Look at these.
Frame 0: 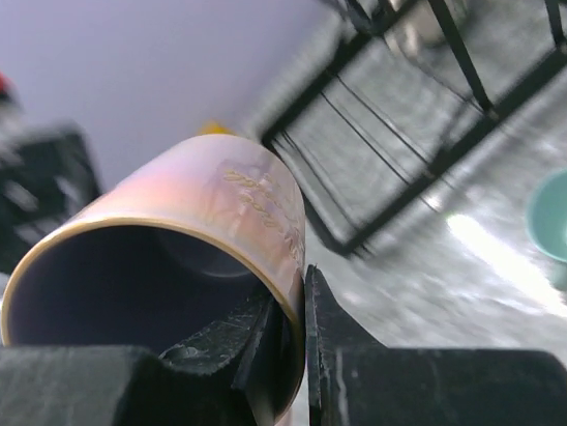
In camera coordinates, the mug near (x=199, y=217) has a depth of 111 mm.
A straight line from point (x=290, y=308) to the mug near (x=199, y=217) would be 35 mm long.
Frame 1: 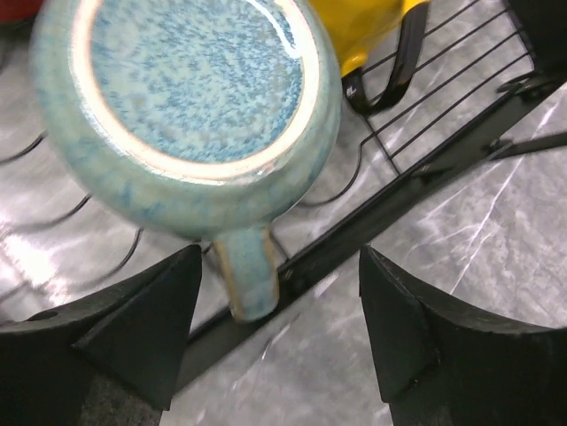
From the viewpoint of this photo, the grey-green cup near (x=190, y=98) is 100 mm away.
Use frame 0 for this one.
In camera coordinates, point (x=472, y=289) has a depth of 441 mm.
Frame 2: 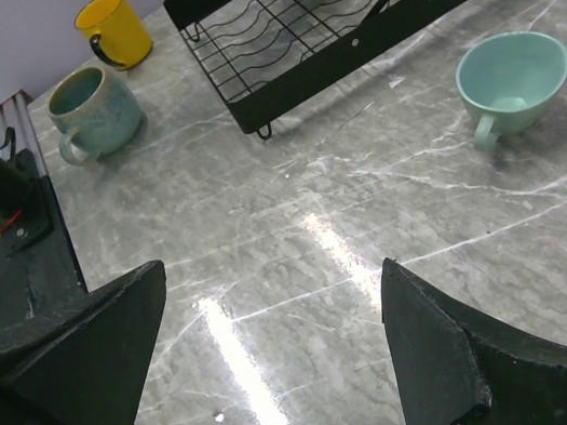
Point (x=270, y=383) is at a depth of 352 mm.
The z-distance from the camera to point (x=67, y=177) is 603 mm.
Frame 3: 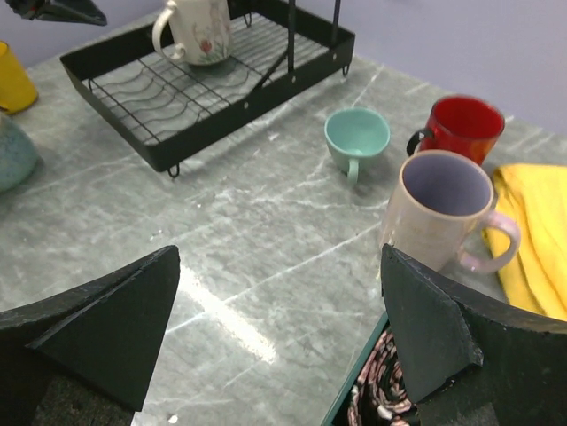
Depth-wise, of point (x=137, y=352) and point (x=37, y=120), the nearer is point (x=137, y=352).
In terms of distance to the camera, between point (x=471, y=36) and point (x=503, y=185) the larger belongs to point (x=471, y=36).
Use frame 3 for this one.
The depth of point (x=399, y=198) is 335 mm.
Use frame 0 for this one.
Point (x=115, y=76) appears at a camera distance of 760 mm.
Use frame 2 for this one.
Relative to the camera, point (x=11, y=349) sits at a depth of 72 mm.
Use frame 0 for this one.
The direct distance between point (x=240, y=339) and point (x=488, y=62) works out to 580 mm.
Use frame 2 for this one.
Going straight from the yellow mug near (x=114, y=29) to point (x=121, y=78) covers 77 mm.
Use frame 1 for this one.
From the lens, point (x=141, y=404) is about 92 mm away.
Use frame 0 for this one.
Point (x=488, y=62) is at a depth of 533 mm.
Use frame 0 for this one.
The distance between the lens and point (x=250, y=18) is 803 mm.
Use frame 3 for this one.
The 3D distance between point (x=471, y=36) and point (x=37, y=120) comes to 717 mm.
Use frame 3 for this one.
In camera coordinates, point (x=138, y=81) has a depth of 629 mm.
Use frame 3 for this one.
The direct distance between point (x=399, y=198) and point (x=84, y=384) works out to 301 mm.
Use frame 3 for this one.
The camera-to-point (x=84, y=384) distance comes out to 82 mm.
